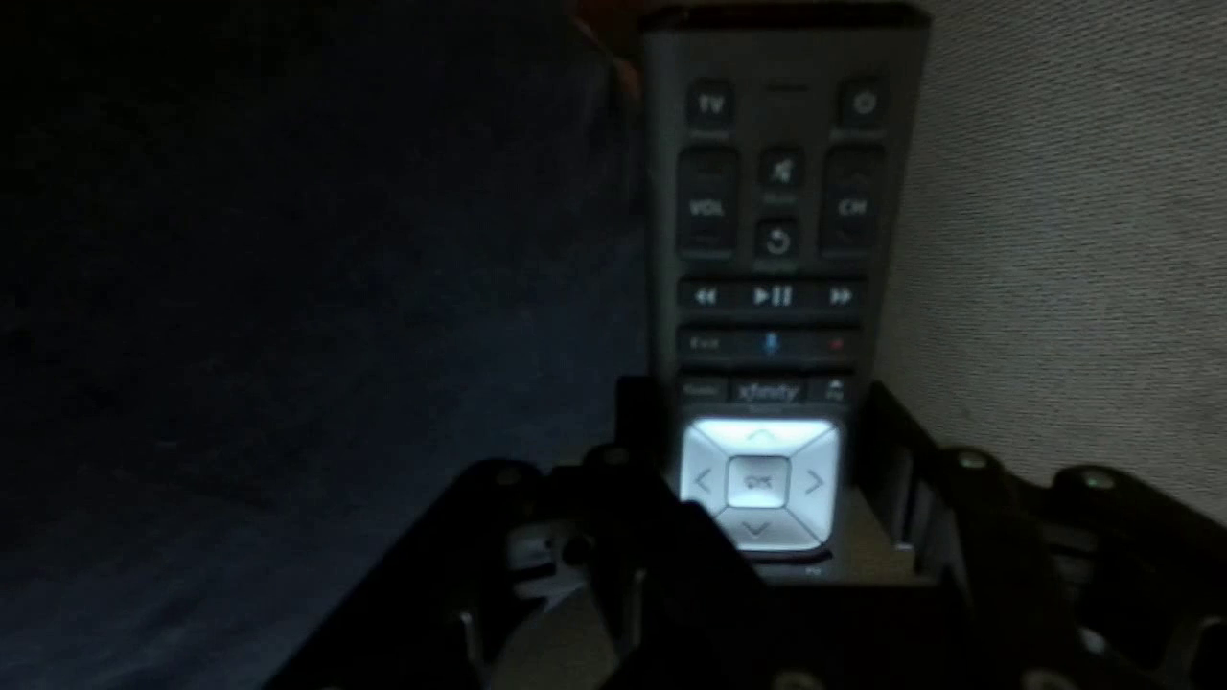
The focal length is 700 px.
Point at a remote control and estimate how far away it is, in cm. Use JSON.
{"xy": [781, 82], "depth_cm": 11.8}
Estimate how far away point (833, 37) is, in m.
0.12
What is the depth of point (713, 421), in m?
0.14
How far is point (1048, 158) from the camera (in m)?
0.33
